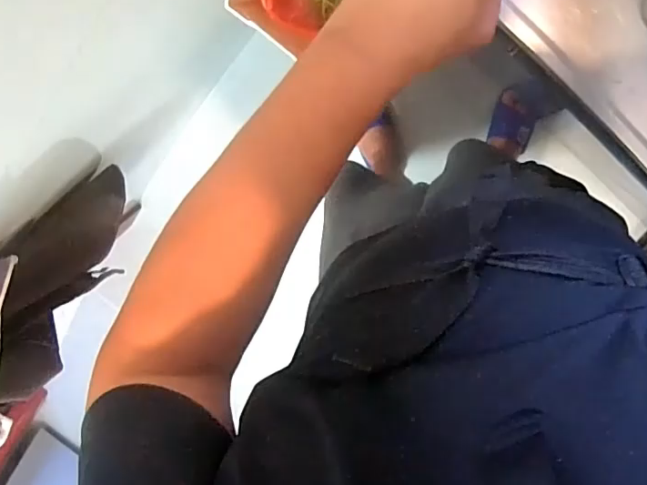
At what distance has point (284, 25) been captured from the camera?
62.7 cm

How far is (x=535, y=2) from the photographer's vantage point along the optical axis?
18.55 inches

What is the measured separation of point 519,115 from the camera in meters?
1.204

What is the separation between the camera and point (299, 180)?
320mm
